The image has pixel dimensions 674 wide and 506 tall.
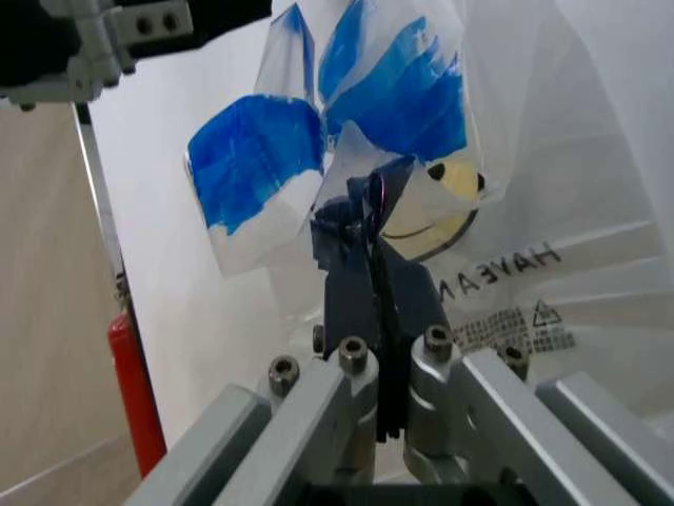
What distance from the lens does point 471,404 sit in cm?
7.7

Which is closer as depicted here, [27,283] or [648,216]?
[648,216]

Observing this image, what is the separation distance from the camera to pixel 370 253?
0.134 m

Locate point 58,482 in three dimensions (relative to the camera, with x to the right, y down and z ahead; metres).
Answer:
(-1.215, 0.760, 1.505)

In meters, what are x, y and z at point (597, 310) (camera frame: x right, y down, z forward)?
(0.197, 0.032, 0.253)

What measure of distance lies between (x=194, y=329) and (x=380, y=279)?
0.622 metres

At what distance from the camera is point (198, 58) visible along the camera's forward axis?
0.528 m

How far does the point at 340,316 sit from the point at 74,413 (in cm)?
215.3

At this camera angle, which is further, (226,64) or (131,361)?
(131,361)

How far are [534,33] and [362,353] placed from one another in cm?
26.0

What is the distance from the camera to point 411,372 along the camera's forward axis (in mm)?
92

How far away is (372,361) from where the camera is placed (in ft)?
0.293

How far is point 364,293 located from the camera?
0.112 metres

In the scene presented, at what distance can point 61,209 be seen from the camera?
69.24 inches

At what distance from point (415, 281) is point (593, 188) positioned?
208 millimetres

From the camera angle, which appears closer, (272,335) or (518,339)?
(518,339)

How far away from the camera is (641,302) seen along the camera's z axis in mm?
236
